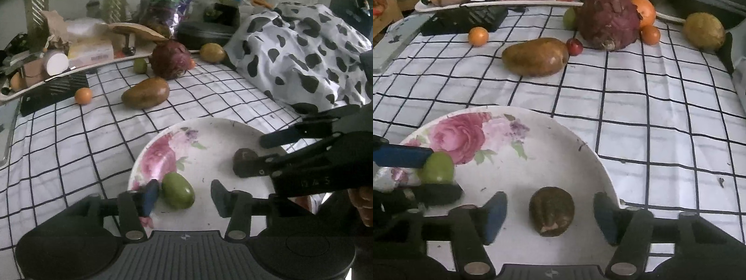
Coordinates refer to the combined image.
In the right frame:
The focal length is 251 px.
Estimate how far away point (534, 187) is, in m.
0.19
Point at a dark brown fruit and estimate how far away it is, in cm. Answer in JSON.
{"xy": [552, 210], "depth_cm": 16.2}
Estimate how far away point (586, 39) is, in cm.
29.1
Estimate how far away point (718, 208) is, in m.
0.17
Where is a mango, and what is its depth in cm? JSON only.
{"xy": [535, 56], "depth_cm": 25.3}
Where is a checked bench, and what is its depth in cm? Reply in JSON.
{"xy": [638, 112], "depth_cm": 23.8}
